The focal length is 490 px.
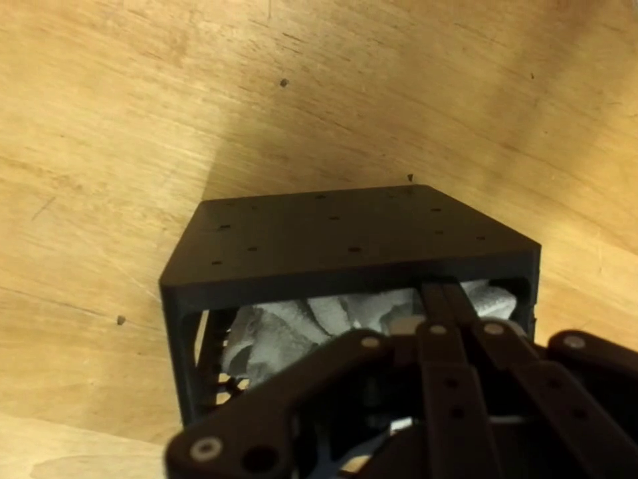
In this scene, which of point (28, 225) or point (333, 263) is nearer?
point (333, 263)

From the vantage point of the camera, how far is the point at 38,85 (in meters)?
0.260

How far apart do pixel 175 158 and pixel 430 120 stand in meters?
0.150

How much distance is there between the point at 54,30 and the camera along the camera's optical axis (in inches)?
10.01

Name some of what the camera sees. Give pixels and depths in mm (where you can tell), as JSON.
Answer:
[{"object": "cloth", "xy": [281, 332]}, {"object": "black box", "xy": [347, 232], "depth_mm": 203}]

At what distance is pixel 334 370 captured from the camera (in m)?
0.108

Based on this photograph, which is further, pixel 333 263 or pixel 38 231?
pixel 38 231

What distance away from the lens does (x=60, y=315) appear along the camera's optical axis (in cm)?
29.5

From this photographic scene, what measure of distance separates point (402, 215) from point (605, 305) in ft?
0.697

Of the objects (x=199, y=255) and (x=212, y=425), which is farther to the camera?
(x=199, y=255)

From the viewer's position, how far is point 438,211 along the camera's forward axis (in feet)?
0.753

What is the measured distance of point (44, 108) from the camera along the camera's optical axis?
264 millimetres

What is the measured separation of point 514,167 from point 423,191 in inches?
2.80

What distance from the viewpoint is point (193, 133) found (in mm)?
275

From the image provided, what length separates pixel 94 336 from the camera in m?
0.301

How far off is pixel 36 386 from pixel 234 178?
175 millimetres

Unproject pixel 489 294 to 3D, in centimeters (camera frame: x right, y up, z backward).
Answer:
(6.4, -2.1, -18.0)

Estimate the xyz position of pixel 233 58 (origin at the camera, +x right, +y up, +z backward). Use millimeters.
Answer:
(-46, 97, -267)
